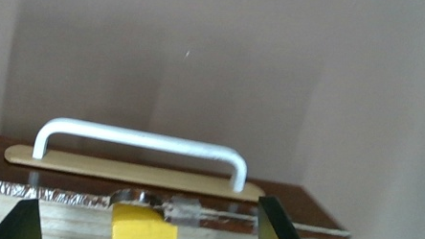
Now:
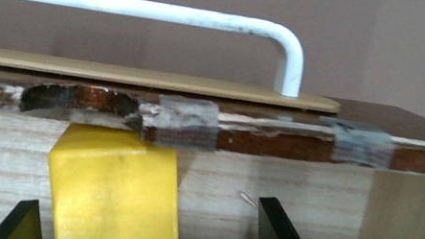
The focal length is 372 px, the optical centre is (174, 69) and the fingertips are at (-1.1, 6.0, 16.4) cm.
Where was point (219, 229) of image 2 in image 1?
out of view
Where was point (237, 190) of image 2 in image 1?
[206, 231]
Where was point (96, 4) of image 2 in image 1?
[138, 141]
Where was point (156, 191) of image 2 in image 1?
out of view
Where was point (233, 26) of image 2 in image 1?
[209, 155]
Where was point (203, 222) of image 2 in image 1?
out of view
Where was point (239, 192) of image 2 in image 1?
[207, 235]
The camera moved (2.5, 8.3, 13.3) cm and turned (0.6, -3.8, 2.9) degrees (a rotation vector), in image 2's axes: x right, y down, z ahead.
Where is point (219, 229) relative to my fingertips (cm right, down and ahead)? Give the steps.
Match in image 1: out of view, so can't triangulate
Estimated depth ≈ 19.5 cm
Right of the camera = (x - centre x) * depth / focal length = (219 - 174) * 19.5 / 372 = 2.4 cm
Down from the camera = (y - centre y) * depth / focal length = (229 - 69) * 19.5 / 372 = 8.4 cm
From the fingertips = (right, down, depth) - fingertips = (2.4, 8.4, 19.5) - (-1.1, 6.0, 16.4) = (3.5, 2.4, 3.1) cm
Would closing now pinch that exact spot? no
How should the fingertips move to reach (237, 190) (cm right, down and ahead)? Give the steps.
Match in image 1: (206, 231)
Lens distortion: small
Corrected for the turn = (206, 231) rotated by (-0.6, 3.8, -2.9) degrees = (240, 235)
Parallax in y = 235 - 190 = 45 px
Pixels from centre = 235 - 69 = 166 px
Depth = (focal length * move down - pixels from centre * move ahead) / parallax = (372 * 8.3 - 166 * 13.3) / 45 = (3087.6 - 2207.8) / 45 = 879.8 / 45 = 19.6 cm
Right of the camera = (x - centre x) * depth / focal length = (237 - 174) * 19.6 / 372 = 3.3 cm
Down from the camera = (y - centre y) * depth / focal length = (190 - 69) * 19.6 / 372 = 6.4 cm
From the fingertips = (right, down, depth) - fingertips = (3.3, 6.4, 19.6) - (-1.1, 6.0, 16.4) = (4.4, 0.4, 3.2) cm
Would closing now pinch that exact spot? no
